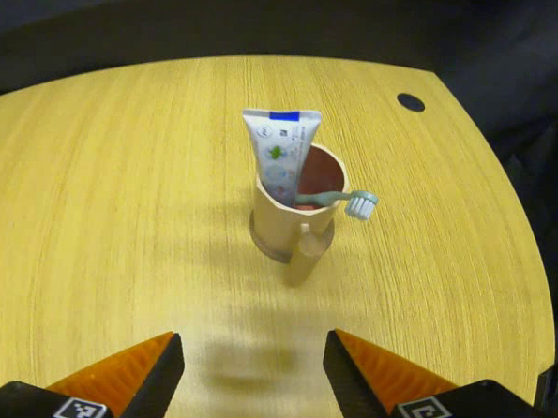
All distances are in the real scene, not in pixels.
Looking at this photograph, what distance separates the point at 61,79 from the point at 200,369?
0.641m

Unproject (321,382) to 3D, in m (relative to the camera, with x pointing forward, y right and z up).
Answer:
(0.246, 0.045, -0.192)

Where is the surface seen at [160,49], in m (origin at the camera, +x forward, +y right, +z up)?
(0.456, -0.214, 0.344)

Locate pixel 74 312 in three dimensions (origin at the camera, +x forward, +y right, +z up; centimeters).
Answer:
(25.2, -22.0, -12.7)

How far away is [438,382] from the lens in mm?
84

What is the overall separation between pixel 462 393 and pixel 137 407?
0.362 ft

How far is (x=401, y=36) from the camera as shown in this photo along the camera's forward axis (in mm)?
489

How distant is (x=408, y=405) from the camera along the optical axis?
69 mm

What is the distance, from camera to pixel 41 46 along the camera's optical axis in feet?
1.177

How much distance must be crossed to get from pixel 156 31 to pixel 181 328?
1.786ft

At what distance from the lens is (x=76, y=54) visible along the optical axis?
1.322 feet

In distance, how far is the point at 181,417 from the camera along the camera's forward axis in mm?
210

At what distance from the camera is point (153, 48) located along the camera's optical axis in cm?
44.9

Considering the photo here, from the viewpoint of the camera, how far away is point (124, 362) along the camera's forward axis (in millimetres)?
97

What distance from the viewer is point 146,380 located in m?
0.087

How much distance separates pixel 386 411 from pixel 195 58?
0.616 m
